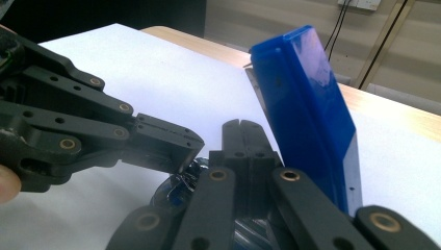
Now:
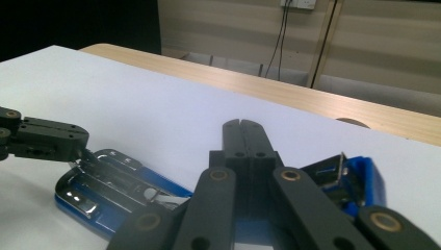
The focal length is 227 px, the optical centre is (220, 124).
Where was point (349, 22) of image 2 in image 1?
[416, 28]
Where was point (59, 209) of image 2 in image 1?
hidden
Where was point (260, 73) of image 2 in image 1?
hidden
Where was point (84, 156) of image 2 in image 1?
[189, 168]
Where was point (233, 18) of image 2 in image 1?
[282, 12]
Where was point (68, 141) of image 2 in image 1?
[185, 150]
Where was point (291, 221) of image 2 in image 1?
on the gripper
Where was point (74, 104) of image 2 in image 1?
[147, 92]
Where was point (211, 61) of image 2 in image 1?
hidden
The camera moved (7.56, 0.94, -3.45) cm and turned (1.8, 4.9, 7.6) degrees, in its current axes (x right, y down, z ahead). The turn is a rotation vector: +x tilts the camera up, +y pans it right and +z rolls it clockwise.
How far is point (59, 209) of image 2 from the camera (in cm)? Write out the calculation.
Match in image 1: hidden, so can't triangulate
Depth ≈ 16.9 cm
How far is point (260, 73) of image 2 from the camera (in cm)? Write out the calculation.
Match in image 1: hidden, so can't triangulate
Depth ≈ 163.3 cm
